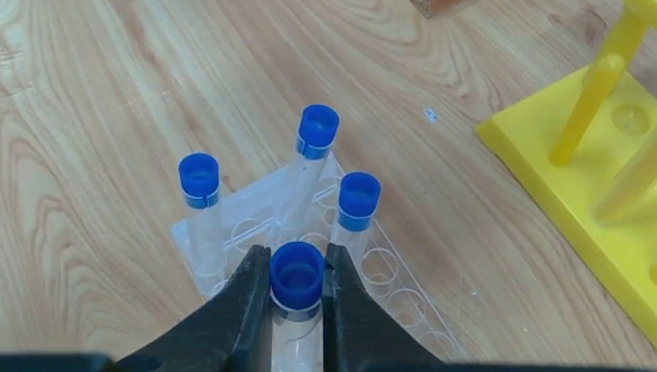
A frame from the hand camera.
- how much further back is the spot at (338, 45) compared to the spot at (521, 309)
I need it in cm. Return JSON.
- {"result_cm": 7.2}
- checking depth order, the spot at (471, 139) or the spot at (559, 320) nearer the camera? Return JSON.
- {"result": "spot at (559, 320)"}
- Looking at this photo, what's the depth of the spot at (611, 272)? I need it in cm. Return JSON.
- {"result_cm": 23.6}
- quick q: the spot at (122, 58) under 20 centimetres from the cam? Return JSON.
- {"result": false}
